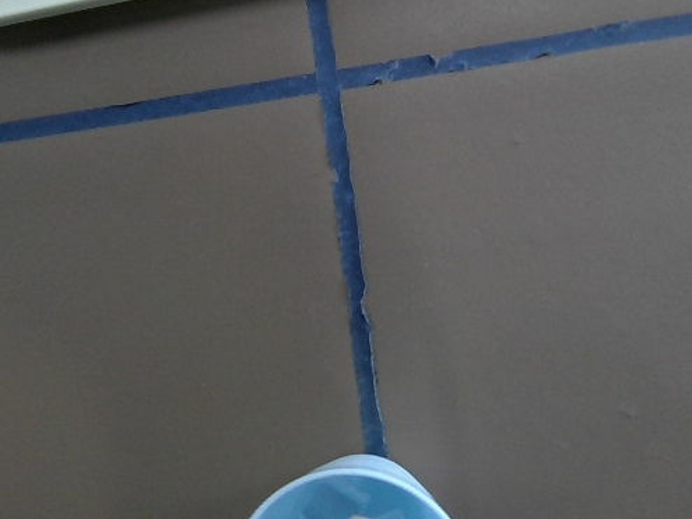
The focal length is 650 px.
What's the distance to the spot at pixel <113, 470> from the camera position (cm)? Format: JSON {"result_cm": 28.7}
Determine the distance from the spot at pixel <529, 416> to the spot at pixel <253, 155>. Answer in cm. Format: JSON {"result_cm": 16.8}
depth from camera for the spot at pixel <190, 374>
Answer in cm. Format: JSON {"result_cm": 29.0}
Would you say the spot at pixel <529, 416> lies more than 10 centimetres from where the camera is? Format: JSON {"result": true}
How far from the camera would you say the spot at pixel <253, 155> is (cm)? Format: JSON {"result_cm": 29.9}
From the spot at pixel <196, 469>, how far is the spot at pixel <132, 140> (cm)? Format: JSON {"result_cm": 15.4}
